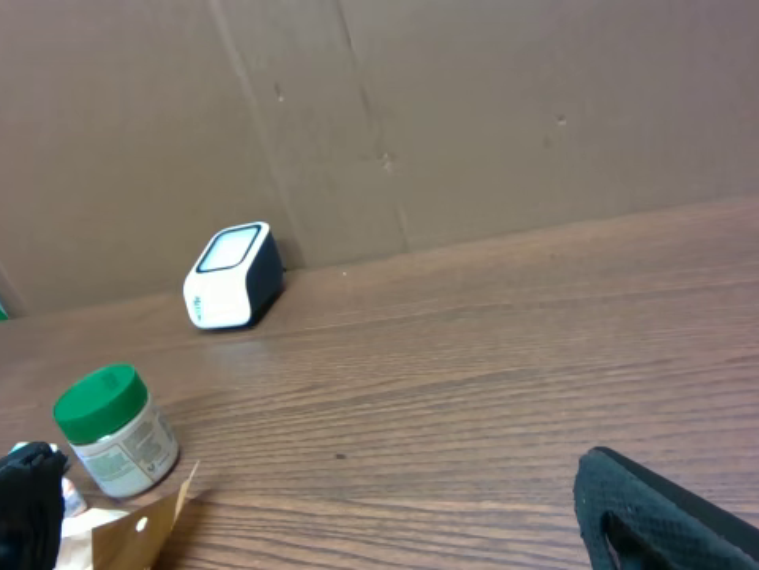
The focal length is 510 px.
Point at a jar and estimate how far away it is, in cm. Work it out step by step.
Pixel: (106, 414)
Endpoints: (84, 377), (151, 484)
Apparent size = sqrt((151 - 84)^2 + (484 - 377)^2) = 126 px
True size ≈ 9.9 cm
Distance = focal length * true size / apparent size = 510 * 9.9 / 126 = 40.1 cm
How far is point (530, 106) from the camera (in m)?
0.53
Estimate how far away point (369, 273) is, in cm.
62.7
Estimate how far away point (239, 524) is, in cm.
33.7
